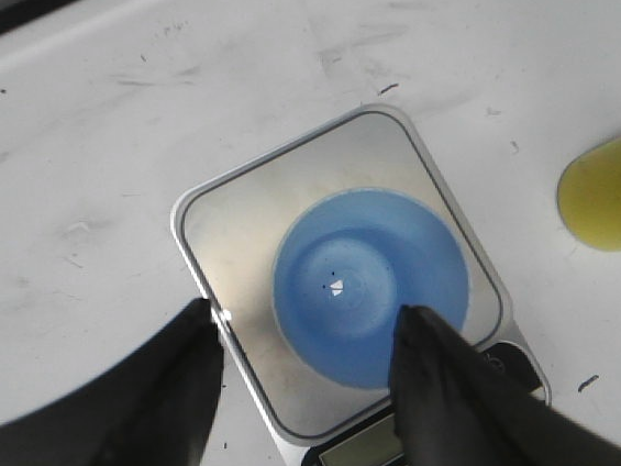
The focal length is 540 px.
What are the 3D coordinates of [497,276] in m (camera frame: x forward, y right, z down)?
(0.288, 0.100, 0.023)

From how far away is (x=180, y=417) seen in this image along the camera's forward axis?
0.091m

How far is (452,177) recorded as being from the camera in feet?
1.088

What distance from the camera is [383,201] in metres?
0.211

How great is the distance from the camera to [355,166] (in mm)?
288

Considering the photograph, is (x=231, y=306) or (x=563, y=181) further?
(x=563, y=181)

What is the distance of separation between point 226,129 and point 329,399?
0.167 metres

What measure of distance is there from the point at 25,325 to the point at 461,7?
12.87 inches

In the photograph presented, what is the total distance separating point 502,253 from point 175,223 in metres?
0.193

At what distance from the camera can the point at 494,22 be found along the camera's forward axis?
1.143ft

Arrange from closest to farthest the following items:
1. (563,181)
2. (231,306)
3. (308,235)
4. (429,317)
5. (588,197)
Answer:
(429,317)
(308,235)
(231,306)
(588,197)
(563,181)

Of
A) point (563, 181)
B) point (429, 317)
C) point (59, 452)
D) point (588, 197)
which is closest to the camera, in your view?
point (59, 452)

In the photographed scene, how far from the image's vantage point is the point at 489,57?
1.131 ft

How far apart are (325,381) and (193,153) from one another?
153mm

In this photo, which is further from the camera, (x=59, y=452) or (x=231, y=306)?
(x=231, y=306)

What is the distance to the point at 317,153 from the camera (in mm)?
287

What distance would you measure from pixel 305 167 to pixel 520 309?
156 millimetres

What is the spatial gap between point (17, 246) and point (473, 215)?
26.7cm

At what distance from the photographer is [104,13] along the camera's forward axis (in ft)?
1.090

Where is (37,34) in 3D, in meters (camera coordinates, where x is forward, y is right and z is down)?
(0.328, -0.165, -0.120)

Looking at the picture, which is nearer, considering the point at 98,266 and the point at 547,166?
the point at 98,266

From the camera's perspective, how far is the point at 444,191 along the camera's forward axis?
0.959 feet

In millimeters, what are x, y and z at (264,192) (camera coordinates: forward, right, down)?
(283, -24, -21)
